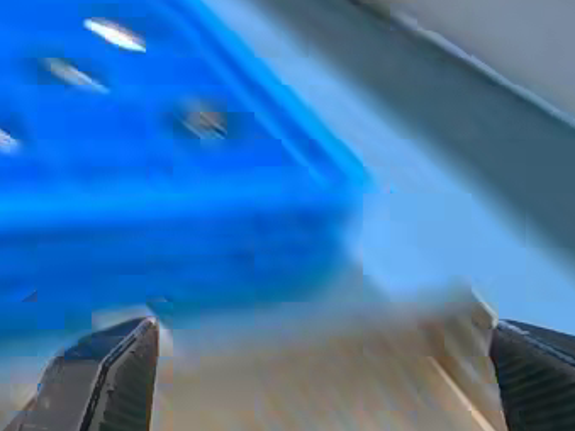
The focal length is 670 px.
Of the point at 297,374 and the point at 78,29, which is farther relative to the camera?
the point at 78,29

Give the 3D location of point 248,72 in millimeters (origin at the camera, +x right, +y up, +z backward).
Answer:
(-21, 75, -360)

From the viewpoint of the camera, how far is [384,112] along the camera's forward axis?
1.670 ft

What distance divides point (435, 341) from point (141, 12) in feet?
0.854

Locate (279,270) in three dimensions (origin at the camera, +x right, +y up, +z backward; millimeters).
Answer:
(-3, -22, -257)

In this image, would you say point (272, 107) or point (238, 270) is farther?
point (272, 107)

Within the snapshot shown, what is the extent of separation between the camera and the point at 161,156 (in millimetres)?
301

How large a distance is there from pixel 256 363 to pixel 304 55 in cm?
35.7

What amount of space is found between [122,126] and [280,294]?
113 mm

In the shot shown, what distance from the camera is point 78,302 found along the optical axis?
0.700 ft

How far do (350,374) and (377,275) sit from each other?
7.3cm

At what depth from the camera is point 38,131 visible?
0.936 feet

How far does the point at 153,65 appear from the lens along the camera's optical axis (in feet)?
1.193

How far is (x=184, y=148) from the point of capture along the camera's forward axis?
311 millimetres

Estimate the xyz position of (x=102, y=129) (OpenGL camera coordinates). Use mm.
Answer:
(-84, 38, -302)

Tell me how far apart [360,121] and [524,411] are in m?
0.399

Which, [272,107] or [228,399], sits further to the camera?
[272,107]

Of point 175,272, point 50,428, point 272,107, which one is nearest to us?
point 50,428

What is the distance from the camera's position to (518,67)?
0.627m

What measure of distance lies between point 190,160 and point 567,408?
0.243m

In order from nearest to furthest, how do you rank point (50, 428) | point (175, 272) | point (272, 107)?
point (50, 428) → point (175, 272) → point (272, 107)

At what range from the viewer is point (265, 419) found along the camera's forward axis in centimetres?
23.5

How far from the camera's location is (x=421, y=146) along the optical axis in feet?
1.569
